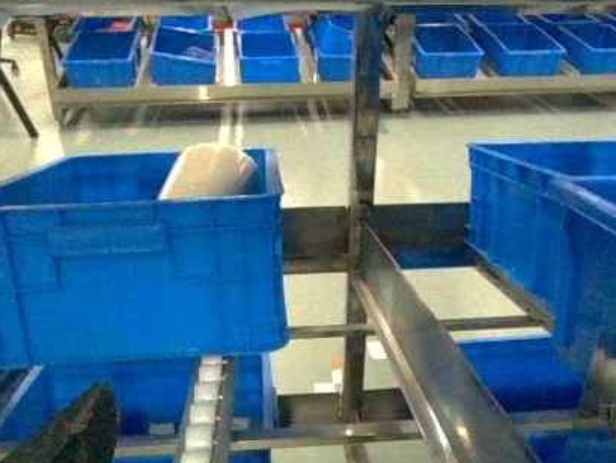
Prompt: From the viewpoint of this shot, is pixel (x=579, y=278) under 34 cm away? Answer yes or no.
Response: No

